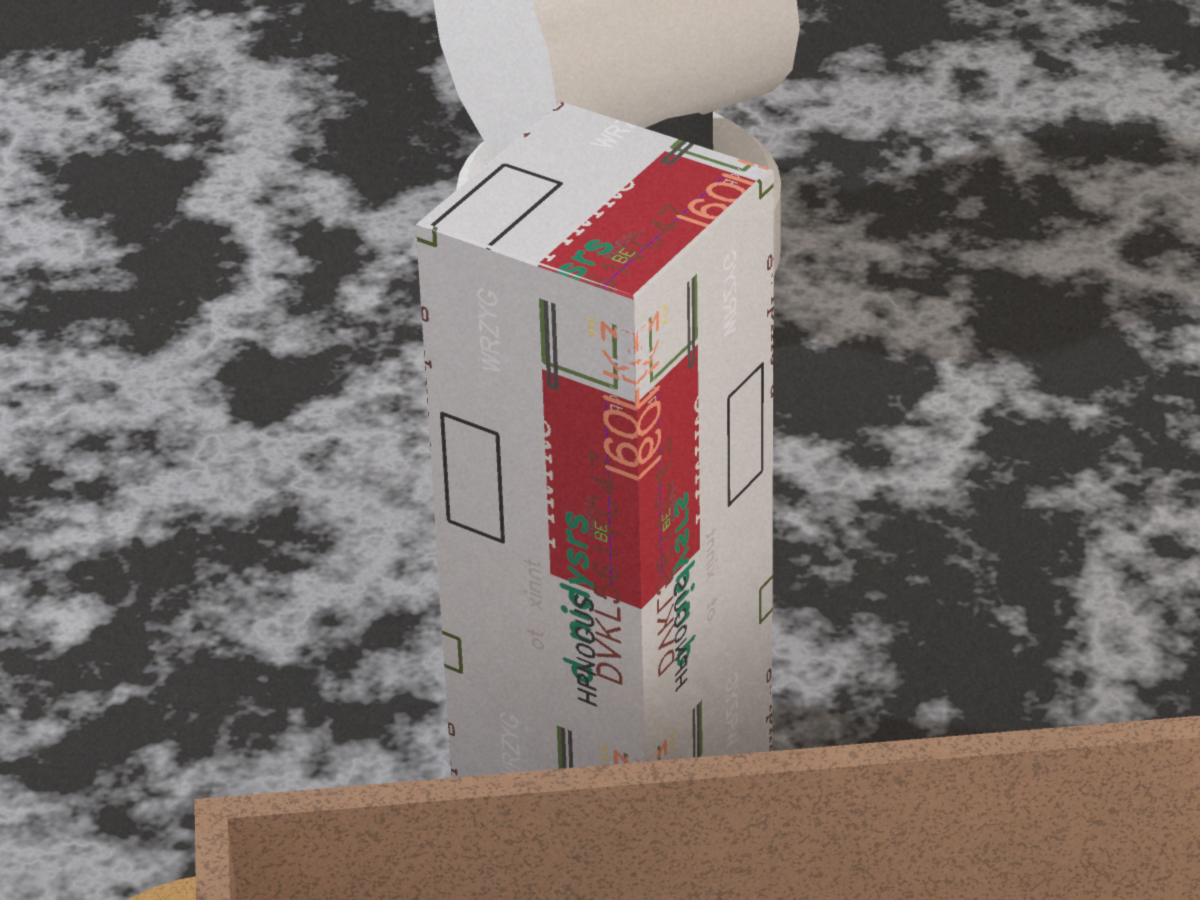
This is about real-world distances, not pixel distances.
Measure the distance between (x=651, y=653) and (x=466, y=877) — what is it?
106mm

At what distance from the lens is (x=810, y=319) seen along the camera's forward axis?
132.2 centimetres

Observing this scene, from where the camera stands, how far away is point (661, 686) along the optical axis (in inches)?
41.84

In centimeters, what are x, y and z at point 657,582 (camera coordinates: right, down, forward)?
(1.6, 3.6, 103.9)

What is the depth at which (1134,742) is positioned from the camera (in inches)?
38.01

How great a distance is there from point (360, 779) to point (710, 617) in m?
0.131

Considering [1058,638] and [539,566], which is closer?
[539,566]

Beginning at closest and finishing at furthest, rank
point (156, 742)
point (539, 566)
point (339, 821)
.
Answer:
point (339, 821) → point (539, 566) → point (156, 742)

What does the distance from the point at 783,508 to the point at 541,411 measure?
9.33 inches

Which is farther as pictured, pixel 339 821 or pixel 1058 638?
pixel 1058 638

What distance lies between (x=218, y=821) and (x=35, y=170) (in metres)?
0.511

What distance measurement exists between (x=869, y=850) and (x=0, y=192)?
0.544m

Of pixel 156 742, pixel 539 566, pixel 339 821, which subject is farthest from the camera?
pixel 156 742

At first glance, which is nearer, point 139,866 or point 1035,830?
point 1035,830

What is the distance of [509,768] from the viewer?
1.104 metres

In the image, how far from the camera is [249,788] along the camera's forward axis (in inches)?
44.80

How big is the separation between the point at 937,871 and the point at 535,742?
151 millimetres

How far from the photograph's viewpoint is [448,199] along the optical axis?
3.319 ft

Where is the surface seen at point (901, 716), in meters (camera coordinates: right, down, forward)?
(0.091, 0.080, 1.157)

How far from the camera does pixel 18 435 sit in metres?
1.280

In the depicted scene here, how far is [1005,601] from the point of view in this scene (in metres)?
1.198

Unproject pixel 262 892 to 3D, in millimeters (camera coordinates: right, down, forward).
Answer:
(-85, 111, 967)

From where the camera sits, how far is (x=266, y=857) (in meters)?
0.960
